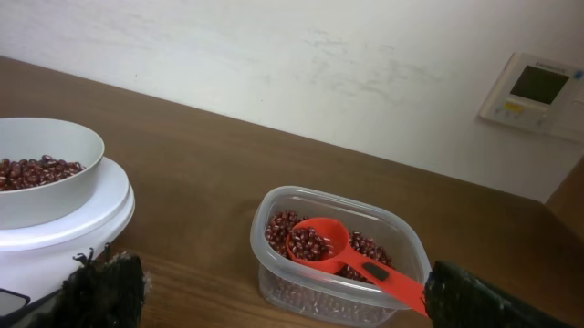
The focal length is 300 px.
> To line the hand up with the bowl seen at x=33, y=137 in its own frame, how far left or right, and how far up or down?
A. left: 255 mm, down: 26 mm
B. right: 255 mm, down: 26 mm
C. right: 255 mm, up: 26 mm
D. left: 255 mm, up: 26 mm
A.
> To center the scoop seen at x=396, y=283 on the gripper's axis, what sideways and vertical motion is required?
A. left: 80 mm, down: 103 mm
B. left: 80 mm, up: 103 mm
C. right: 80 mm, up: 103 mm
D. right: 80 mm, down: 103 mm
D.
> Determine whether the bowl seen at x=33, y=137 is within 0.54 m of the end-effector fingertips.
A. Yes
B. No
A.
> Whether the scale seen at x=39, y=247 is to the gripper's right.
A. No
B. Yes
A.
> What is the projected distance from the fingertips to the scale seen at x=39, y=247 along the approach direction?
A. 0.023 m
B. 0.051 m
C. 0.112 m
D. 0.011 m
C.
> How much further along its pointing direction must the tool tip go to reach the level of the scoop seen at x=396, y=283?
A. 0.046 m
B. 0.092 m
B.
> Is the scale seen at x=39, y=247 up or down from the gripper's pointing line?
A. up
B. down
B.
